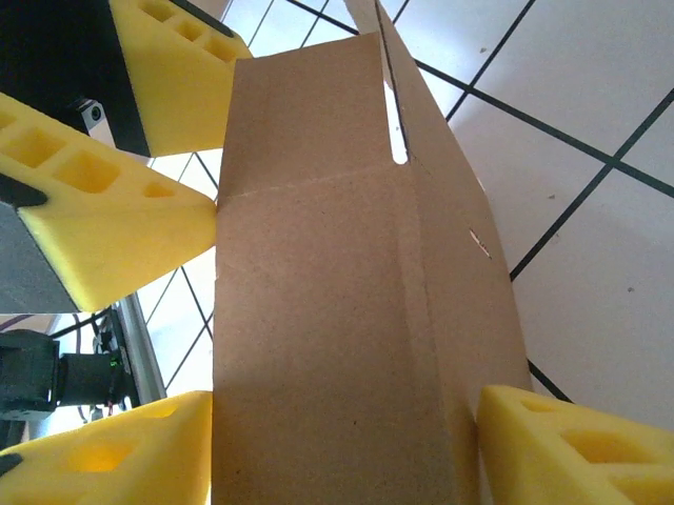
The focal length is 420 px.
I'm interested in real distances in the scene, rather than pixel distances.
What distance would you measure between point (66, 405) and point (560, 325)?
0.526 metres

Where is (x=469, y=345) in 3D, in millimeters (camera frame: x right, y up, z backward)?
(34, -23, -108)

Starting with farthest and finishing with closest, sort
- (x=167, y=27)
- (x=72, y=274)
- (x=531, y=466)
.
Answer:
1. (x=167, y=27)
2. (x=72, y=274)
3. (x=531, y=466)

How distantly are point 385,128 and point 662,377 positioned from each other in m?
0.162

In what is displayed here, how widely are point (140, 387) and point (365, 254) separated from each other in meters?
0.478

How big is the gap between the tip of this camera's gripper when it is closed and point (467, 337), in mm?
38

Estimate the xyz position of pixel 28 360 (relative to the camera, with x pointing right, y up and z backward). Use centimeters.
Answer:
(-32.8, -11.0, -43.8)

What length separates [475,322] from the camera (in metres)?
0.122

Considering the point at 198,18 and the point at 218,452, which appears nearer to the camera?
the point at 218,452

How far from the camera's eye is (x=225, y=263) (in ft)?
0.326

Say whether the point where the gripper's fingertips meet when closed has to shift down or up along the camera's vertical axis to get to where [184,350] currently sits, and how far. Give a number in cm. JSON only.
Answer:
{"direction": "down", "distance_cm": 6.5}

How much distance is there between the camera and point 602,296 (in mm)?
191

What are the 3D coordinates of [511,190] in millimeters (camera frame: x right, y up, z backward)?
(97, 37, -229)

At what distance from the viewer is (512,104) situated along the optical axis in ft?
0.783

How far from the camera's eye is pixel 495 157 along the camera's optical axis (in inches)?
9.43

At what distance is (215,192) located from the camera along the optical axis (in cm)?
45.5

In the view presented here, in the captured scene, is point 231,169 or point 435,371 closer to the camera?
point 435,371

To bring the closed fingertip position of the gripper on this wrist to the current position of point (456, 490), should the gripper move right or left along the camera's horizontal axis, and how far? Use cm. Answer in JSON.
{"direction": "right", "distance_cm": 1.9}

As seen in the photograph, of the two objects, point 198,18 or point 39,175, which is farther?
point 198,18

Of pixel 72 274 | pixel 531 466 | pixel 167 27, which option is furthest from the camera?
pixel 167 27

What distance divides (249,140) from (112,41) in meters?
0.067

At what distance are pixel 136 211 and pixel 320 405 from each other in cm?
5.7

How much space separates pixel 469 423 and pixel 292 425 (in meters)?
0.038

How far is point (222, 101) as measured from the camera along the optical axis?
14.3 centimetres

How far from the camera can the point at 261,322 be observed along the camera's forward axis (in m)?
0.092

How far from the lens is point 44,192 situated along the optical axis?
0.271ft

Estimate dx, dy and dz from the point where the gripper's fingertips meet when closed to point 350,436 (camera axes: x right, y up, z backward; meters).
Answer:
(0.001, 0.000, 0.013)
